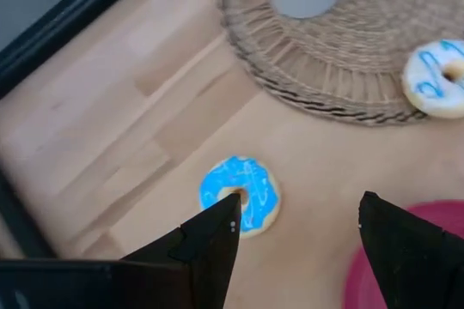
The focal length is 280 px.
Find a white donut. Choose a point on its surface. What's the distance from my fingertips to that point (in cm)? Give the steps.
Where the fingertips would meet: pixel (291, 206), depth ≈ 11.0 cm
White donut: pixel (450, 73), depth ≈ 27.9 cm
Ahead = object depth - fingertip depth = 27.9 - 11.0 = 16.9 cm
Right of the fingertips ≈ 17.8 cm
Down from the fingertips ≈ -10.4 cm
Total distance = sqrt(ahead^2 + right^2 + down^2) = sqrt(16.9^2 + 17.8^2 + (-10.4)^2) = 26.7 cm
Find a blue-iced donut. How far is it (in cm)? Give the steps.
Position in the image: (241, 176)
Edge pixels: (210, 170), (275, 217)
Span in the image = sqrt((275 - 210)^2 + (217 - 170)^2) = 80 px
Physical span ≈ 8.0 cm
Distance from the camera = focal length * physical span / span in the image = 280 * 8.0 / 80 = 28.0 cm
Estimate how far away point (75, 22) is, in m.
0.363
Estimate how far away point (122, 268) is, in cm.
4.2
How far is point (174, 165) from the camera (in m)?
0.319
